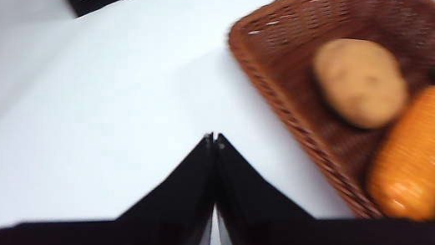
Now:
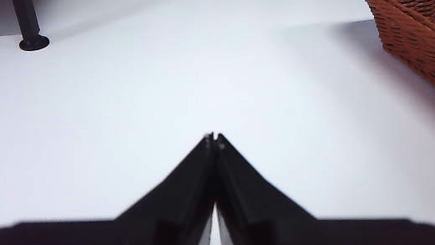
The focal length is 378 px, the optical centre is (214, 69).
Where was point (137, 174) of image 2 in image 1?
out of view
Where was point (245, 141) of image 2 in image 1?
hidden
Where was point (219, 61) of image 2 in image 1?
[115, 135]
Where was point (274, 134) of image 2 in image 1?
hidden
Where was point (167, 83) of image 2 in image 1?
[70, 181]
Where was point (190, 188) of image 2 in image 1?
on the gripper
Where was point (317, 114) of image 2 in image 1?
hidden
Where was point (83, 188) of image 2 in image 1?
out of view
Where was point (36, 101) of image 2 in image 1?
out of view
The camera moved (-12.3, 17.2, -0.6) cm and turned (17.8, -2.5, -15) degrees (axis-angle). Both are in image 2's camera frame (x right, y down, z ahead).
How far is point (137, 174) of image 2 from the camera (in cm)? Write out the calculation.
Match in image 1: out of view, so can't triangulate
Depth ~ 25.6 cm
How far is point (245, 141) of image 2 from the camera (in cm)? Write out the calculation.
Match in image 1: hidden, so can't triangulate
Depth ~ 28.5 cm
